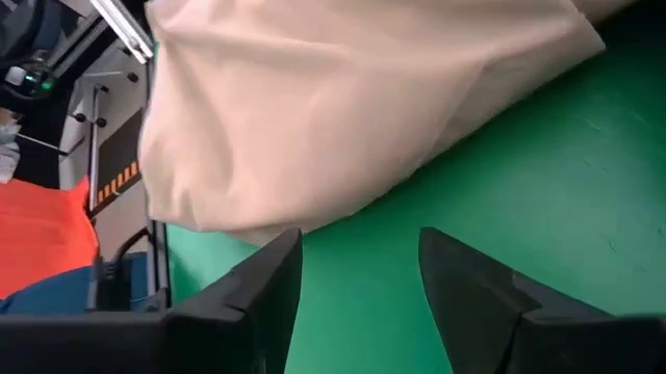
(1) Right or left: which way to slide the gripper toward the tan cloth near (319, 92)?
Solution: left
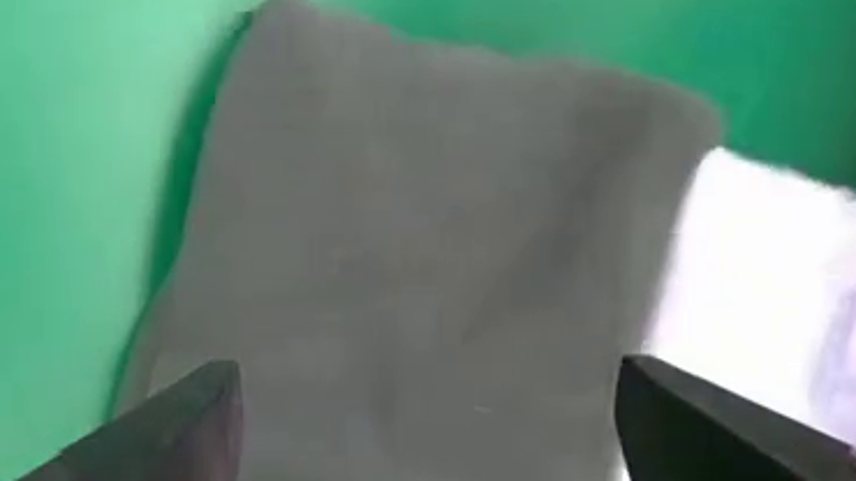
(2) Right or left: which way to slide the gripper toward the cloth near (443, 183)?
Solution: right
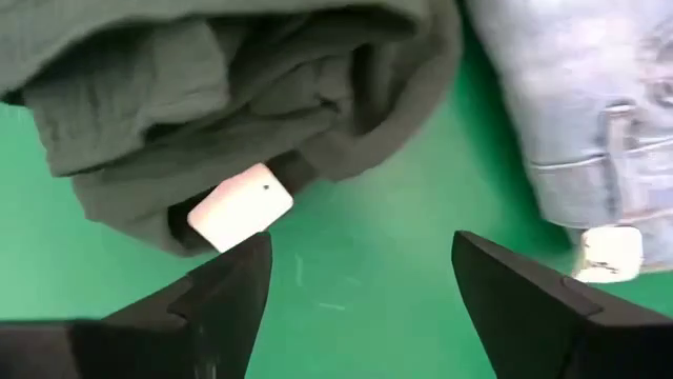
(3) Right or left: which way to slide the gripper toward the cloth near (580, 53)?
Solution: right
